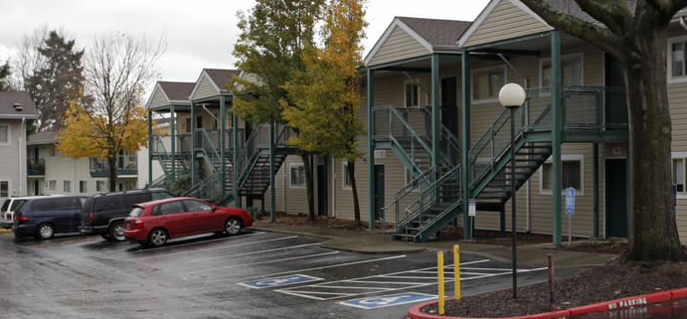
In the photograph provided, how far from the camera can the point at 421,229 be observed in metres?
25.2

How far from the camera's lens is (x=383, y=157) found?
34.3 m

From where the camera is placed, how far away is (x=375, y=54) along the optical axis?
98.9 feet

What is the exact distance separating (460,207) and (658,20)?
36.4 ft

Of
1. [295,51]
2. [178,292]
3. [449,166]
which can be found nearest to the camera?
[178,292]

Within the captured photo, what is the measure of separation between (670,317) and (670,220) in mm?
3105

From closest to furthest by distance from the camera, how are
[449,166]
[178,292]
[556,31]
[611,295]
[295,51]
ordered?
[611,295], [178,292], [556,31], [449,166], [295,51]

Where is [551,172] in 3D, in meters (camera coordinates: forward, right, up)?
(26.10, 5.85, -0.36)

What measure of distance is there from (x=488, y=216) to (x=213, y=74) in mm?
20118

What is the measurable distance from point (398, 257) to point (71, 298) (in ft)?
24.9

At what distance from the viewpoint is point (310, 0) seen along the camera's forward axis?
34.7 meters

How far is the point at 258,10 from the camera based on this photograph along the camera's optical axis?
34.9 metres

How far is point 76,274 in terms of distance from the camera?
22.9 meters

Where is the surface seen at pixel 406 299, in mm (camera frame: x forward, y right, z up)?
(15972, 1071, -2371)

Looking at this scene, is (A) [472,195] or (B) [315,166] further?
(B) [315,166]

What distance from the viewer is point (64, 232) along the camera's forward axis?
119 ft

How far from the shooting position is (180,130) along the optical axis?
53.9 meters

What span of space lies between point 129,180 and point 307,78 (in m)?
40.1

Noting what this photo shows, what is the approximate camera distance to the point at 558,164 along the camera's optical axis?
74.0 ft

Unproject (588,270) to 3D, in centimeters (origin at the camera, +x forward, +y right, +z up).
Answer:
(1629, 430, -196)

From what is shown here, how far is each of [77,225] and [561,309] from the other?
26.4 meters

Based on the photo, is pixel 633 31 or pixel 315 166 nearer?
pixel 633 31

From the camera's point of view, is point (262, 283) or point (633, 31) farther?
point (262, 283)
